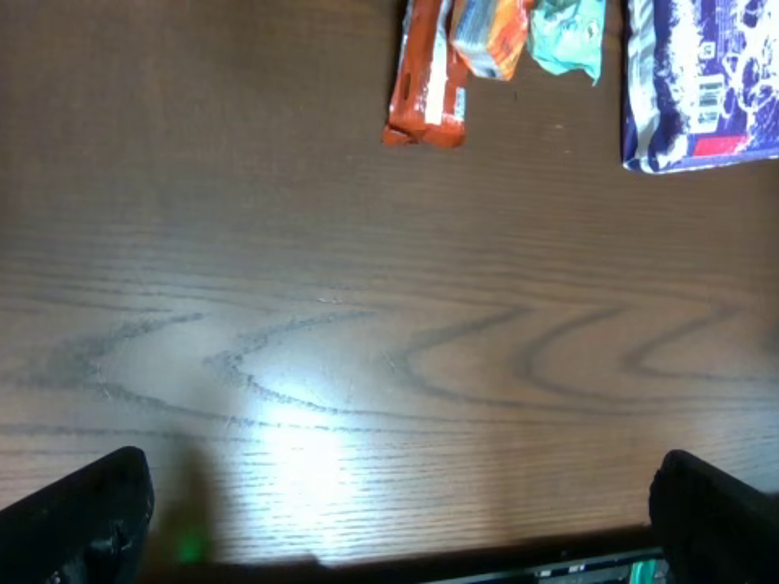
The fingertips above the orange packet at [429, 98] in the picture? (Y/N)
N.
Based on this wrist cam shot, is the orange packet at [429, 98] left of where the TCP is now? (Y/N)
N.
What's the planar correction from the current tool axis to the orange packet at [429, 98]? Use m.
right 0.018, then up 0.039
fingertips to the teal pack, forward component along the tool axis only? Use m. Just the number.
0.263
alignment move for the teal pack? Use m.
right 0.096, then up 0.073
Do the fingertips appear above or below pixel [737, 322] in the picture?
Below.
